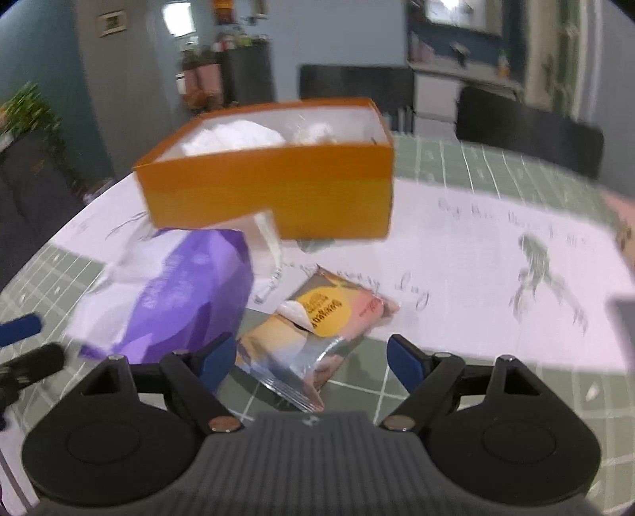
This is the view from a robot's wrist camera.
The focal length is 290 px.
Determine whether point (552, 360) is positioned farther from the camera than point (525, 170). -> No.
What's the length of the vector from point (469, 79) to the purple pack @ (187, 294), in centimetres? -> 202.5
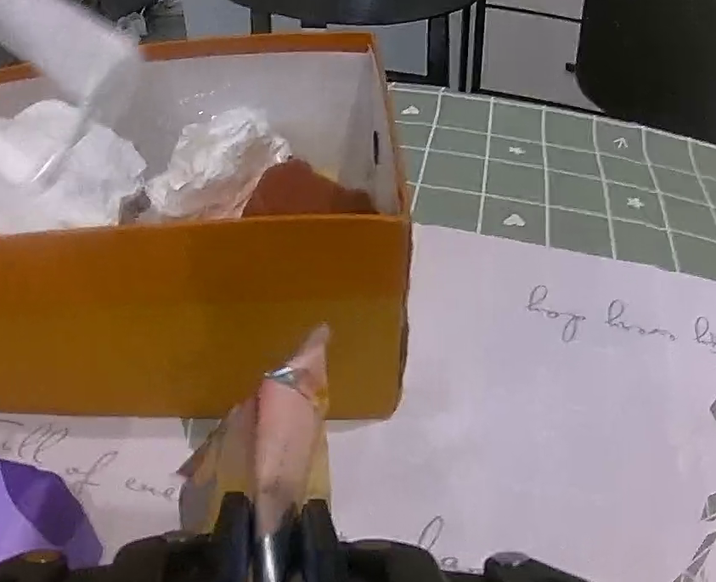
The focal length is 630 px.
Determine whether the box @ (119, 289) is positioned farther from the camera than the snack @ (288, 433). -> Yes.
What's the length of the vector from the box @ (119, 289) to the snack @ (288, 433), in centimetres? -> 14.3
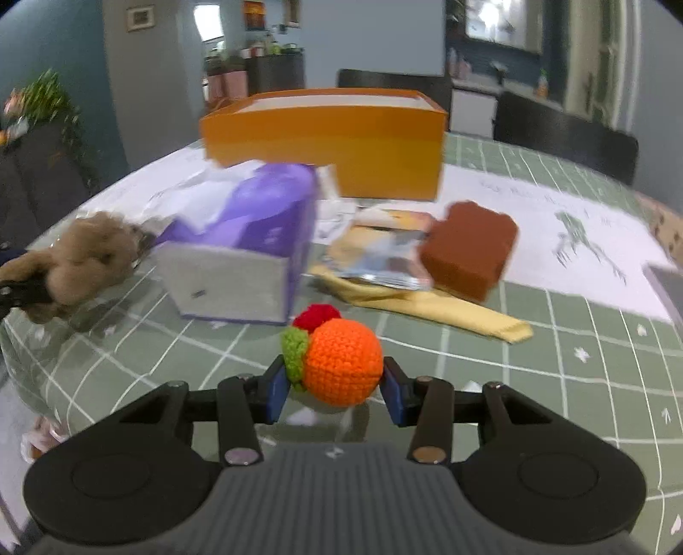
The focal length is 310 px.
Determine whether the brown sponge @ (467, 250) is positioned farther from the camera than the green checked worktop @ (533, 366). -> Yes.
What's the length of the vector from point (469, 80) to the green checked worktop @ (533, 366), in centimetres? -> 244.8
